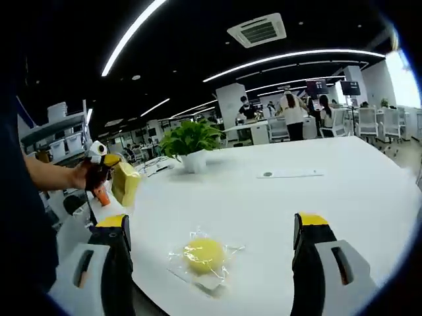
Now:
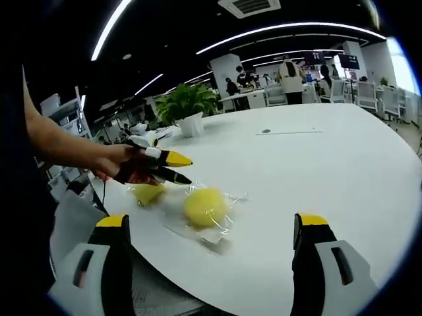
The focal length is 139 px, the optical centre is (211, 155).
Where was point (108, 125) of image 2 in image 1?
[111, 142]
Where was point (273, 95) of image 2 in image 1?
[276, 127]
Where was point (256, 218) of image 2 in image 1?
[251, 269]
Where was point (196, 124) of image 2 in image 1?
[199, 161]
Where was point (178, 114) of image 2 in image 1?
[181, 150]
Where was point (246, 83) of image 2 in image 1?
[250, 114]
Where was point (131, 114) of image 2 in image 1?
[135, 135]
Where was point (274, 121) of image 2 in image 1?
[276, 162]
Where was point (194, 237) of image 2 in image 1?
[193, 281]
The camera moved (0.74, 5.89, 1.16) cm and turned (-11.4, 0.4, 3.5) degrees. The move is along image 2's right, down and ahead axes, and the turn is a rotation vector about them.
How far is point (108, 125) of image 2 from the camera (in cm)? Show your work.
Same point in image 1: (111, 142)
Lens distortion: too large to triangulate
Estimated depth ≈ 472.5 cm
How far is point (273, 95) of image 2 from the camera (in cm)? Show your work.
Same point in image 1: (276, 127)
Lens distortion: too large to triangulate
Estimated depth ≈ 278.6 cm
